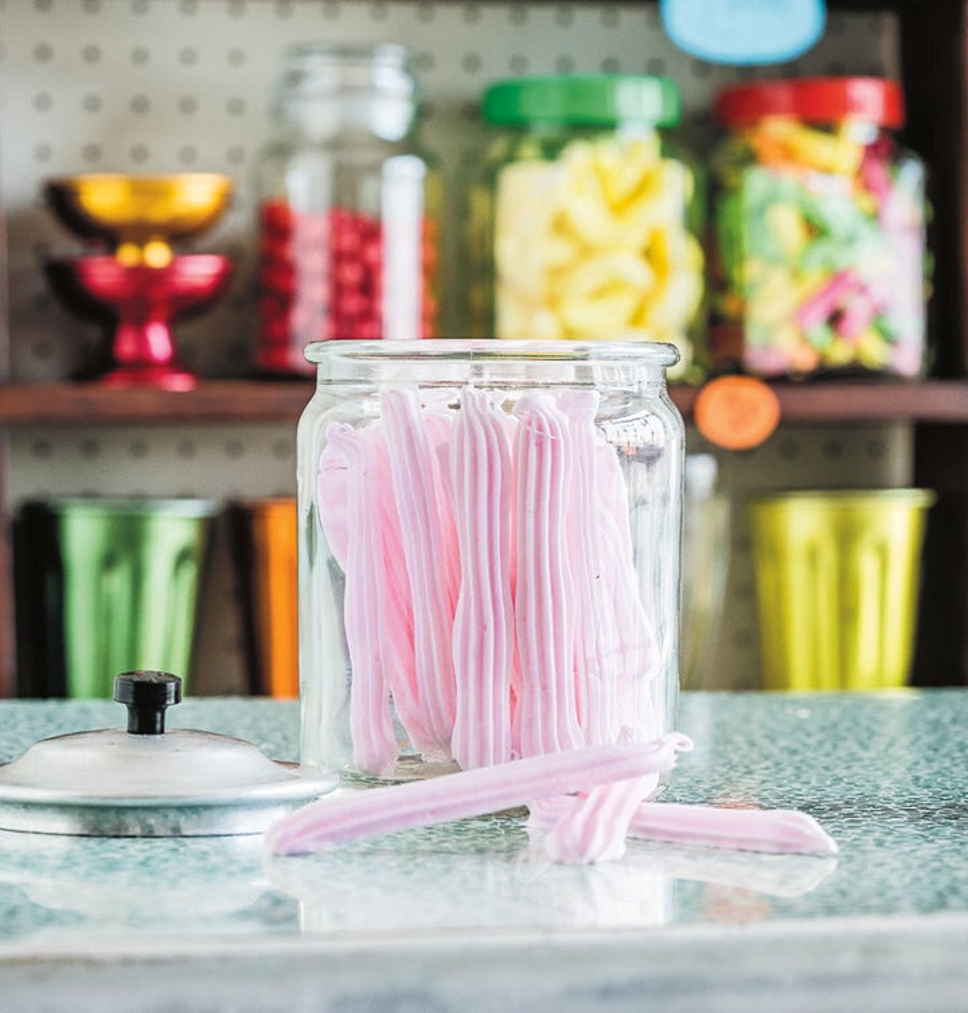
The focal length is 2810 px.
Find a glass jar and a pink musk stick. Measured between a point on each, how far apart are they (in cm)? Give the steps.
Glass jar: pixel (487, 550), depth ~ 97.1 cm
Pink musk stick: pixel (464, 795), depth ~ 93.9 cm
Difference in the image plane ~ 8.2 cm
Depth difference = 97.1 - 93.9 = 3.2 cm
Straight-line distance = sqrt(difference in the image plane**2 + depth difference**2) = sqrt(8.2**2 + 3.2**2) = 8.8 cm
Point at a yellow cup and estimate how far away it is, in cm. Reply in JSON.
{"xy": [838, 585], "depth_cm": 168.4}
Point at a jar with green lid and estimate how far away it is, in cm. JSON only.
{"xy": [588, 217], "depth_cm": 162.9}
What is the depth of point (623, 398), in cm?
100.0
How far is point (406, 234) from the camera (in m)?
1.664
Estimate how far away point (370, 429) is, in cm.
99.2
